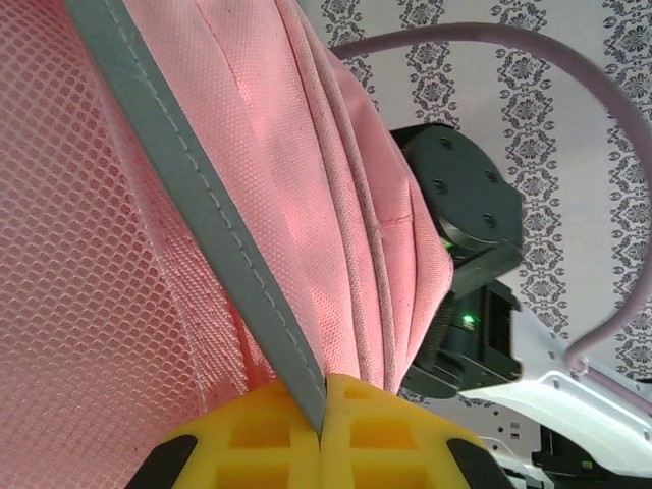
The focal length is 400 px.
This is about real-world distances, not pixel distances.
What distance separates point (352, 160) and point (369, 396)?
82mm

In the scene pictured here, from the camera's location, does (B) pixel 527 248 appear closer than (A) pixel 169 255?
No

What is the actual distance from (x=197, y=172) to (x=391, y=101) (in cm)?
68.6

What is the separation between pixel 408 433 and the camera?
69 millimetres

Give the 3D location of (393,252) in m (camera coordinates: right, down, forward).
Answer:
(0.029, 0.002, 0.155)

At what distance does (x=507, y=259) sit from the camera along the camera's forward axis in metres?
0.17

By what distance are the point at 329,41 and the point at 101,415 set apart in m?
0.74

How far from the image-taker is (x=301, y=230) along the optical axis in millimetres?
115

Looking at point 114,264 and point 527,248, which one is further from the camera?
point 527,248

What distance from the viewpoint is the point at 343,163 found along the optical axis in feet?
0.43

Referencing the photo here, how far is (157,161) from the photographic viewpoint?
0.07 m

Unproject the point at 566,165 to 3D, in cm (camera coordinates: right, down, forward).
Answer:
(37.9, -12.6, 60.8)

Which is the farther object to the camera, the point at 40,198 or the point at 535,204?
the point at 535,204

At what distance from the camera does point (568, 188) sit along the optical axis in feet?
2.02

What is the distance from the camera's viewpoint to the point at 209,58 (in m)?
0.09

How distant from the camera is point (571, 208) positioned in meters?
0.62

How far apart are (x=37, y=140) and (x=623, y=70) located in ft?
2.29

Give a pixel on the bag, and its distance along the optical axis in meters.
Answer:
(307, 153), 0.122 meters
